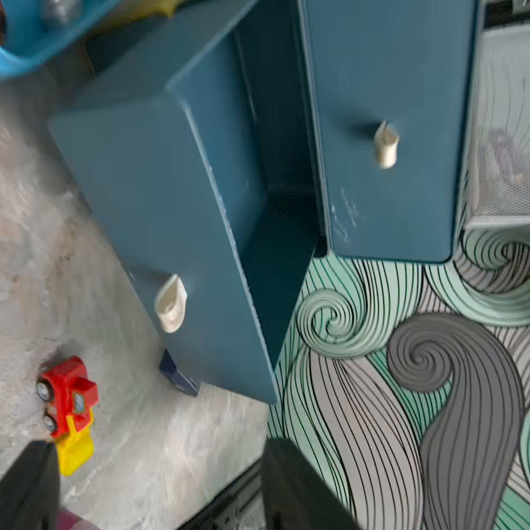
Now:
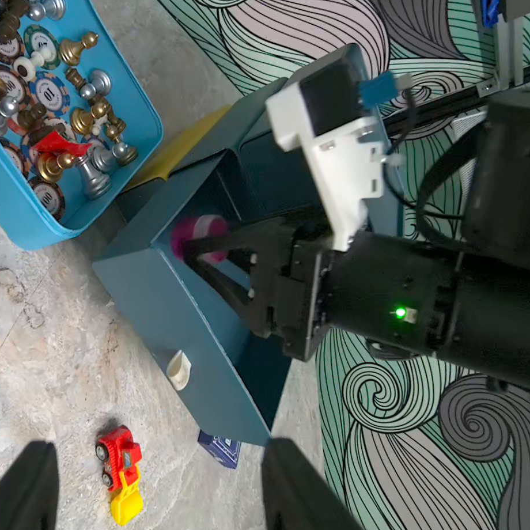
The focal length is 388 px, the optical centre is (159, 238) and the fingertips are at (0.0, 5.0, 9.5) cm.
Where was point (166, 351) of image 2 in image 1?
[154, 273]
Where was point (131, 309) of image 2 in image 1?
[106, 206]
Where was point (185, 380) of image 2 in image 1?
[179, 319]
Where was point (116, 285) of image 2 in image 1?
[88, 162]
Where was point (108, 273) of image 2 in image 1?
[76, 139]
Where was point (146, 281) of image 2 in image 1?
[147, 160]
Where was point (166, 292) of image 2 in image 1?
[179, 184]
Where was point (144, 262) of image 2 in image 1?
[151, 122]
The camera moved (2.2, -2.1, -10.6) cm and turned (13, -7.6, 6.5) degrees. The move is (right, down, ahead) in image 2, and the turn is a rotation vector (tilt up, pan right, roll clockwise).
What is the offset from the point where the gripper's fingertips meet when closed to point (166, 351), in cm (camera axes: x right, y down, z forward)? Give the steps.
Match in image 1: (154, 273)
Lens distortion: small
With the camera's turn undone = (154, 273) rotated by (-13, 7.6, -6.5) degrees = (216, 363)
Shift in x = 216 - 166 = 50 px
Pixels from centre = 216 - 159 = 57 px
Depth = (focal length × move right - pixels from centre × move ahead) / shift = (388 × 2.2 - 57 × (-10.6)) / 50 = (853.6 - (-604.2)) / 50 = 1457.8 / 50 = 29.2 cm
Right of the camera ≈ 0.5 cm
Down from the camera ≈ 7.9 cm
From the fingertips = (right, down, depth) - fingertips = (0.5, 7.9, 29.2) - (0.0, 5.0, 9.5) = (0.5, 2.9, 19.7) cm
Between the fingers? no
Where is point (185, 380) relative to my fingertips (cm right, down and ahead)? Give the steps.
Match in image 1: (179, 319)
Lens distortion: small
With the camera's turn undone = (179, 319) rotated by (-13, 7.6, -6.5) degrees = (250, 413)
Shift in x = 250 - 185 = 65 px
Pixels from centre = 250 - 159 = 91 px
Depth = (focal length × move right - pixels from centre × move ahead) / shift = (388 × 2.2 - 91 × (-10.6)) / 65 = (853.6 - (-964.6)) / 65 = 1818.2 / 65 = 28.0 cm
Right of the camera ≈ 1.8 cm
Down from the camera ≈ 9.6 cm
From the fingertips = (right, down, depth) - fingertips = (1.8, 9.6, 28.0) - (0.0, 5.0, 9.5) = (1.8, 4.6, 18.5) cm
Between the fingers? no
